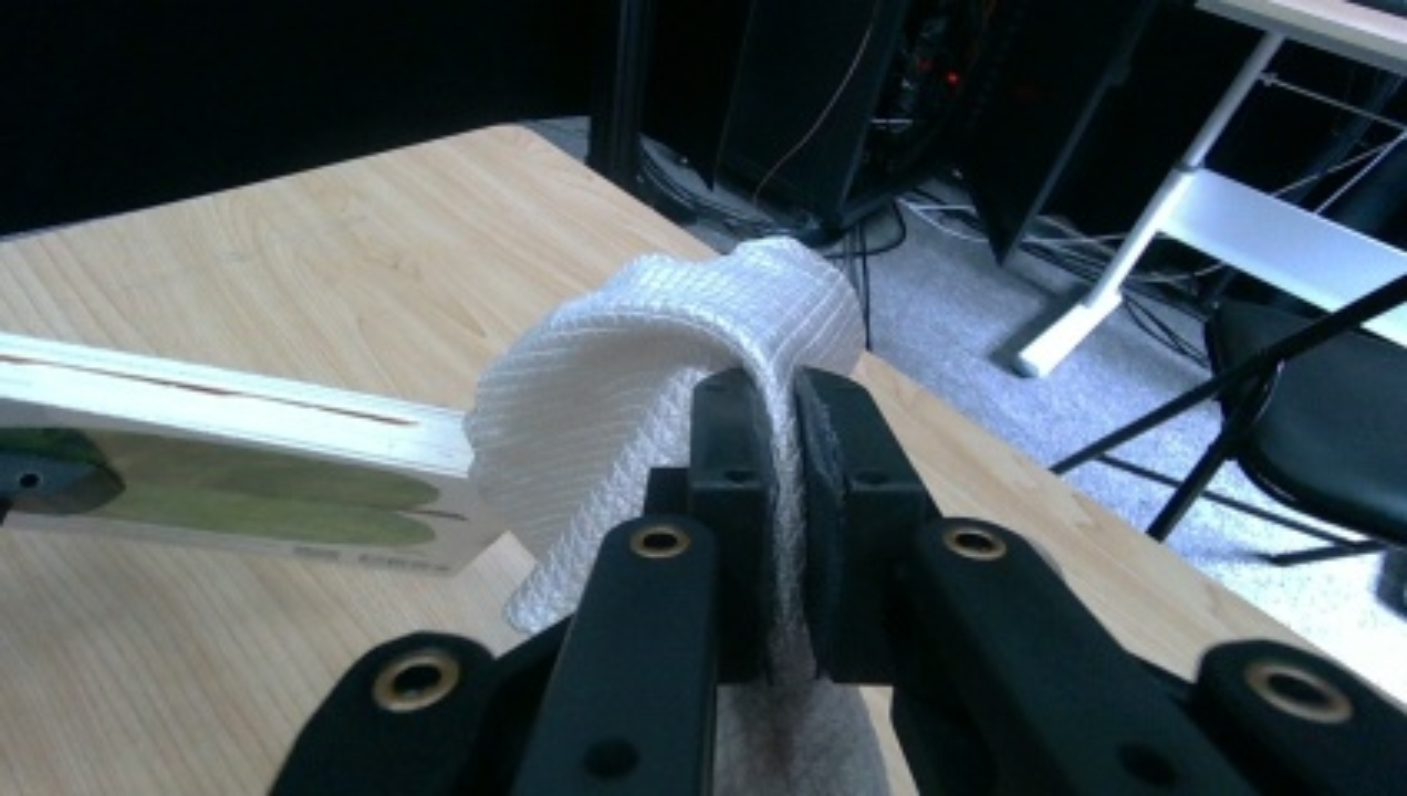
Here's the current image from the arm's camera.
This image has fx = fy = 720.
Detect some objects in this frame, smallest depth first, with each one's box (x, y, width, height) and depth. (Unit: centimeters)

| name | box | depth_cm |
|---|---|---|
| black folding chair | [1052, 275, 355, 289] | 82.3 |
| white desk | [1015, 0, 392, 375] | 142.8 |
| black computer tower | [720, 0, 212, 229] | 142.9 |

